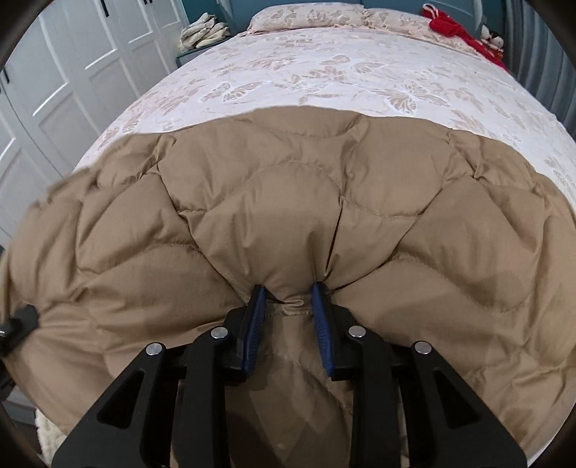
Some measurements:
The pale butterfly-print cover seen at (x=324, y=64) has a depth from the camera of 37.6 centimeters.
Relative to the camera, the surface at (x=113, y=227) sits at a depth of 13.1 centimeters.
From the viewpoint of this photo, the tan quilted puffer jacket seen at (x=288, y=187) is 12.8 centimeters away.
